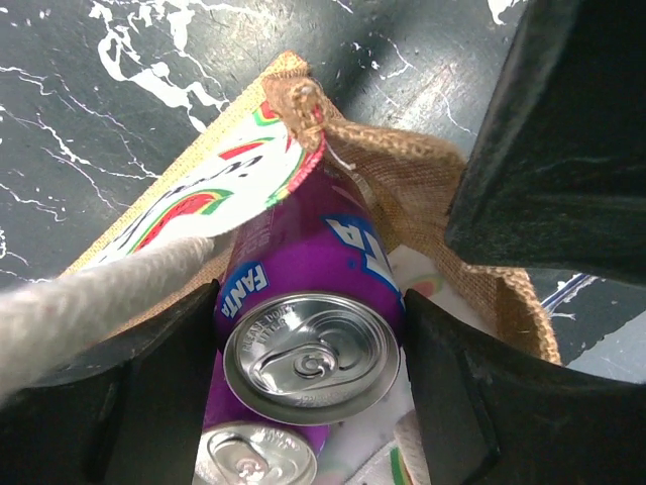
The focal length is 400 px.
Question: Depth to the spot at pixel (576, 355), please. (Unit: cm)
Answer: 28.4 centimeters

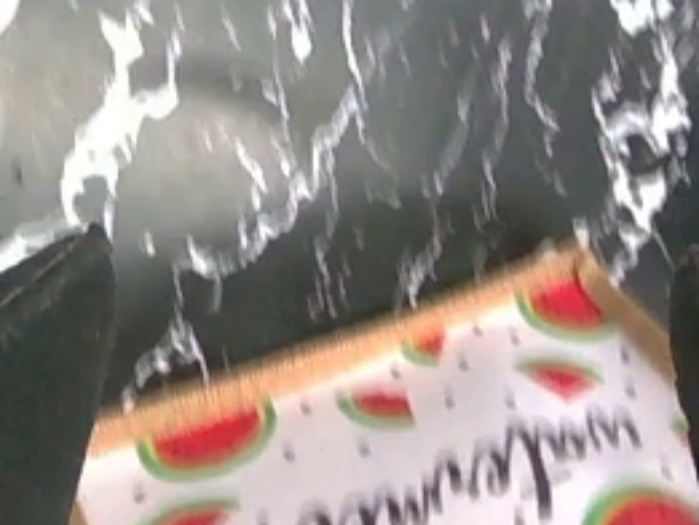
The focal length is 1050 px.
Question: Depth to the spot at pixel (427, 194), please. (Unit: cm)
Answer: 38.2 centimeters

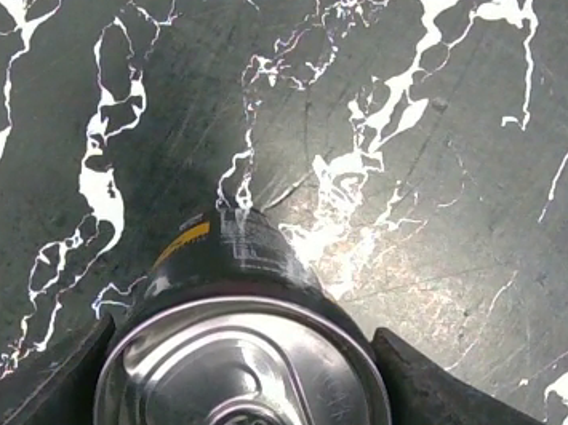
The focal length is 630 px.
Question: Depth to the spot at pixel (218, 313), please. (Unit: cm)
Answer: 11.0 centimeters

